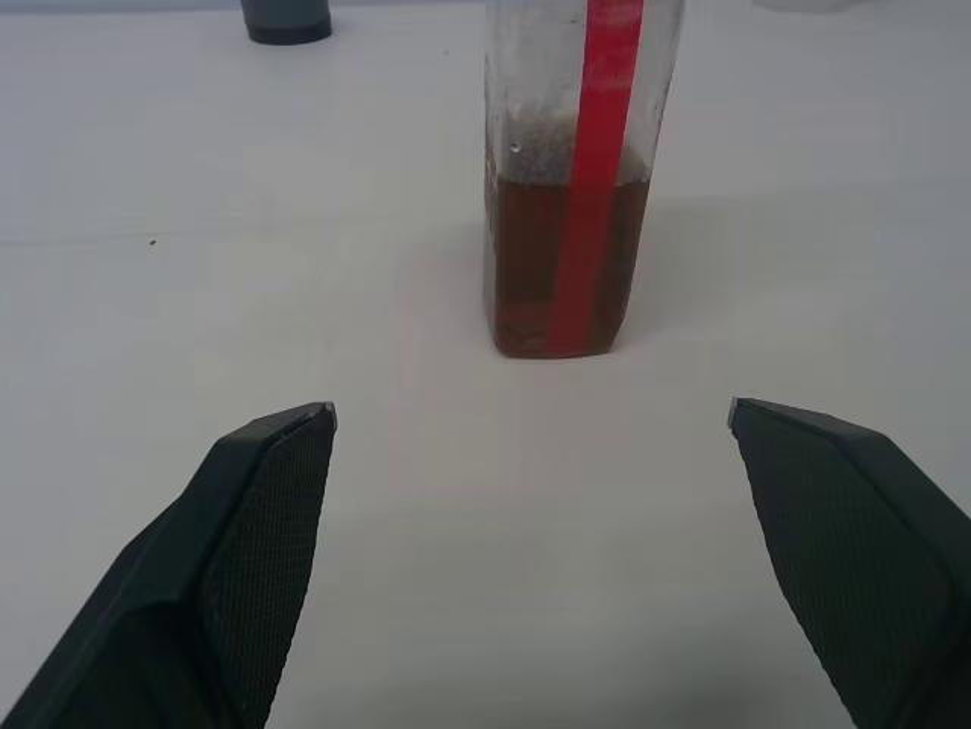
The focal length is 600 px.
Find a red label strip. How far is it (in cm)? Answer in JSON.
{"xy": [612, 44], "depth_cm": 13.5}
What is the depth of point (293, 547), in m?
0.081
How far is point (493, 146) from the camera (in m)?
0.159
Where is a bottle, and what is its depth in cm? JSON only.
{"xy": [578, 69], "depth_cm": 13.9}
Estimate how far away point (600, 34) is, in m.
0.133
